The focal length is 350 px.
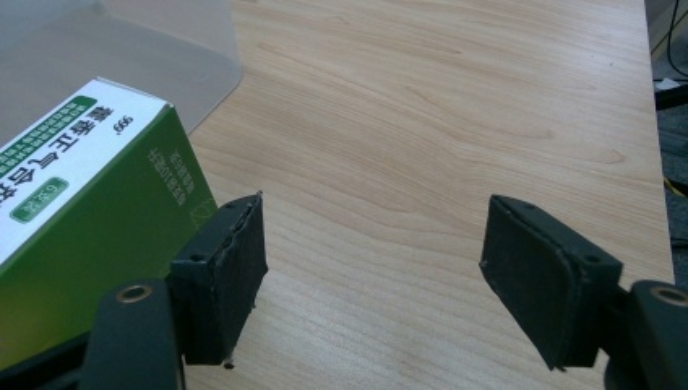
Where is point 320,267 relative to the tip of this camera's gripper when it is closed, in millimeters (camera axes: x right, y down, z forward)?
(-20, 28, 55)

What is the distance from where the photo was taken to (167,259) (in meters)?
0.106

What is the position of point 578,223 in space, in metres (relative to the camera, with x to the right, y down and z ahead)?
(0.124, 0.015, 0.184)

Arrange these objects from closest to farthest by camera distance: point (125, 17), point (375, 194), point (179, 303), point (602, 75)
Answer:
point (179, 303) < point (125, 17) < point (375, 194) < point (602, 75)

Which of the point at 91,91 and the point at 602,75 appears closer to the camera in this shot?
the point at 91,91

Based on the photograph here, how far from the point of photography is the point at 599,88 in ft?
0.813

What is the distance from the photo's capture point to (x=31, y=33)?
11.8 centimetres

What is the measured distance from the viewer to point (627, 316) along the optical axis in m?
0.063

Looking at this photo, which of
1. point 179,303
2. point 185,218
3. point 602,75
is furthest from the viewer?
point 602,75

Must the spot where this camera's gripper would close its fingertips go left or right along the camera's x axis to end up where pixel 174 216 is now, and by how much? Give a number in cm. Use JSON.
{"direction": "left", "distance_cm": 6.2}

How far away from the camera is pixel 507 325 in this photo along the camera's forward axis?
154mm

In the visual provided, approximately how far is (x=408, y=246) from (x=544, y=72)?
182mm

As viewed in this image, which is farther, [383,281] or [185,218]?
[383,281]

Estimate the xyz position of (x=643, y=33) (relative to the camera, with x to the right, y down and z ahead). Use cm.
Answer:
(24.9, -13.3, 29.0)

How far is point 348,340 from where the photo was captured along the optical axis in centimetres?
14.9

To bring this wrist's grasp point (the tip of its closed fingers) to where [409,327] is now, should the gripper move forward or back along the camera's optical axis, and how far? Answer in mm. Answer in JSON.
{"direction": "forward", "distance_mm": 40}

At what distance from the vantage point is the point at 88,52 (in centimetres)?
14.0

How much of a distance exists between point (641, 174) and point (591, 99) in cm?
6.5

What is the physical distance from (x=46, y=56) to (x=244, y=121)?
0.104m

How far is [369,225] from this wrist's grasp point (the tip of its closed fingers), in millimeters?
69

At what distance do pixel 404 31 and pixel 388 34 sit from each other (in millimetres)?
15

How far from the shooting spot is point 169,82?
0.185 meters

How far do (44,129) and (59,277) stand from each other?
0.038 meters

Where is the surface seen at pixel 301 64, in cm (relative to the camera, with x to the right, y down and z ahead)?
(-3.0, -9.4, 25.4)

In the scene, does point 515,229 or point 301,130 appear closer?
point 515,229

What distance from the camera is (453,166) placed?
8.01 inches
